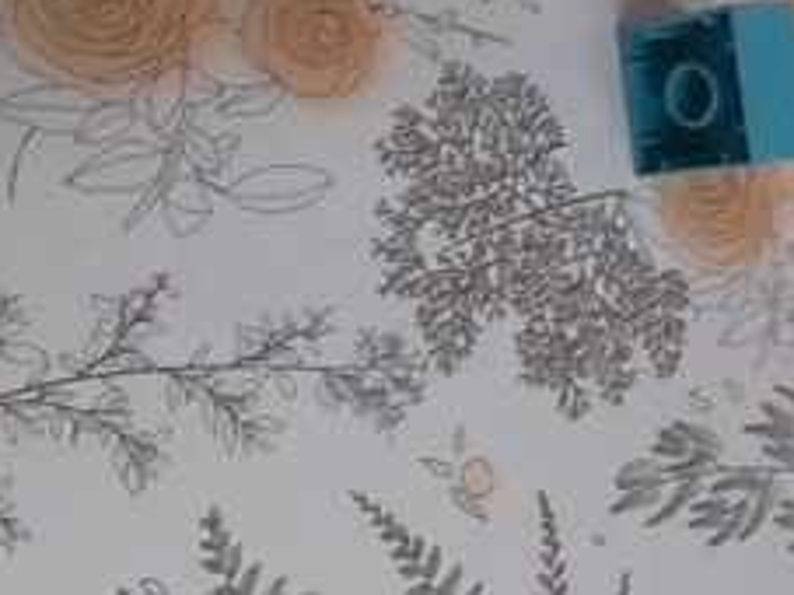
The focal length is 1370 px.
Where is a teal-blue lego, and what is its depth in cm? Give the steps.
Pixel: (711, 82)
Opposite edges: (705, 12), (726, 164)
Size in pixels = √((726 - 705)² + (164 - 12)²) = 153 px
Real size ≈ 3.1 cm
Distance from the camera = focal length × real size / size in pixels = 1370 × 3.1 / 153 = 27.8 cm
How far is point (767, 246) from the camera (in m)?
0.306
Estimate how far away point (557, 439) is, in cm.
26.8
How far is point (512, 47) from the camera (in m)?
0.271
